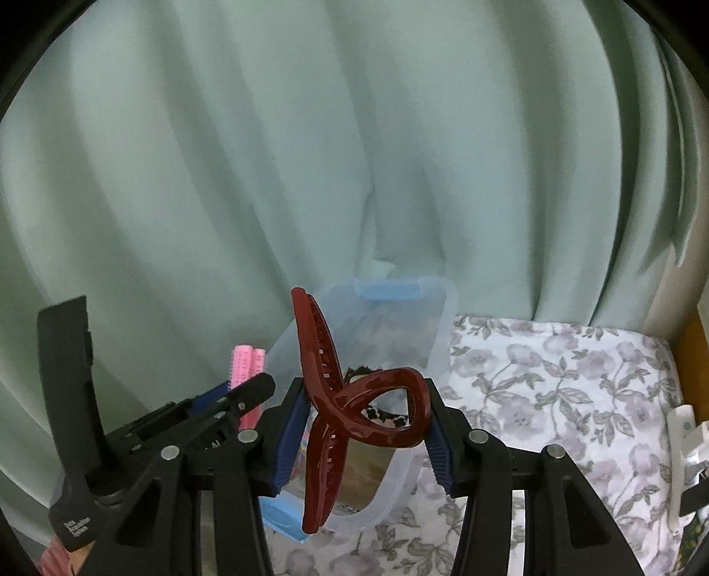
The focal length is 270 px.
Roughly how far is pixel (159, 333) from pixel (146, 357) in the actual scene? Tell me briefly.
Best guess: 4.0 cm.

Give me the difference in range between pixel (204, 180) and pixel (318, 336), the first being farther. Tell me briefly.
by 19.0 cm

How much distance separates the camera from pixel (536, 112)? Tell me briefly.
Around 20.5 cm.

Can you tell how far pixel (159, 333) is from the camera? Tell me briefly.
I'd say 31.0 cm.

